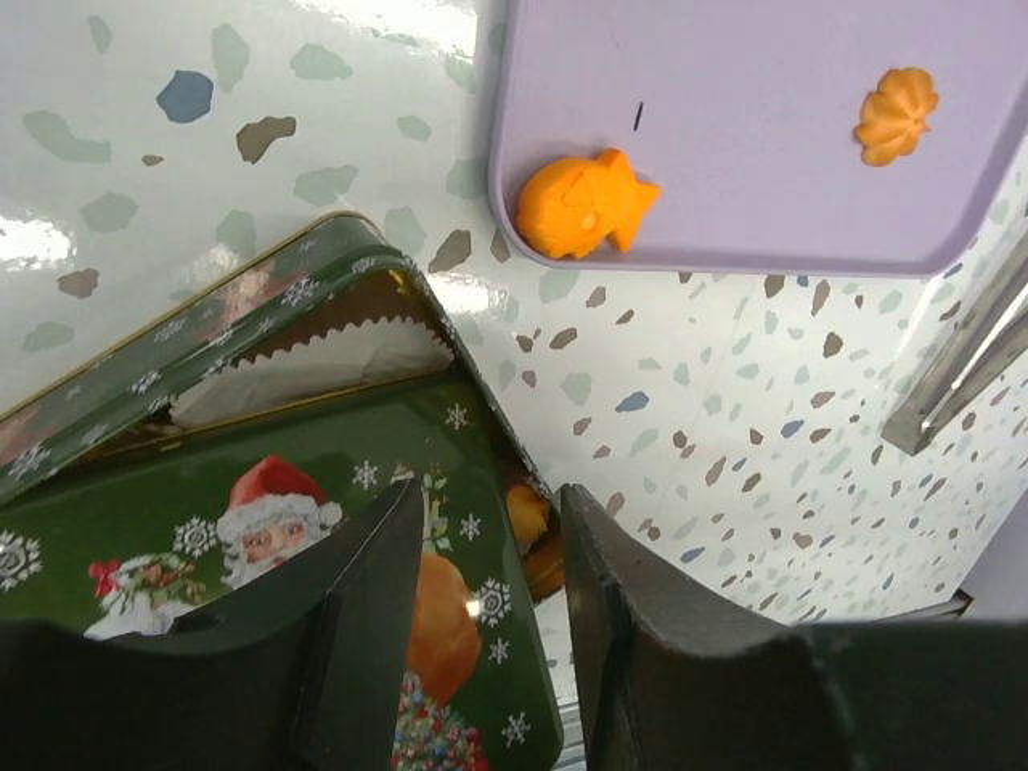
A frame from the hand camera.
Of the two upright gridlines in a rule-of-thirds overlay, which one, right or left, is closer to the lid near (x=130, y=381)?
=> left
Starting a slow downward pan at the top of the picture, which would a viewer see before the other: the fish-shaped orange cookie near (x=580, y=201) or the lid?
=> the fish-shaped orange cookie
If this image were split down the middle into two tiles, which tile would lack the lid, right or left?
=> right
